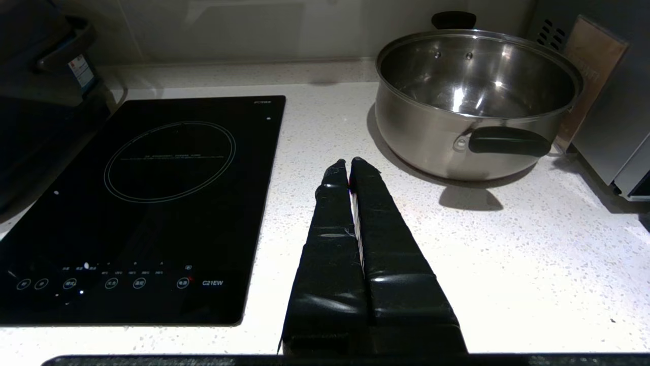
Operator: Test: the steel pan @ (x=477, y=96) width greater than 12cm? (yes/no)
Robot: yes
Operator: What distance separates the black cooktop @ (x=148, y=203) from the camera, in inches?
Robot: approx. 15.0in
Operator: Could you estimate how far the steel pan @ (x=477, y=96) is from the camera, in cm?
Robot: approx. 43.9cm
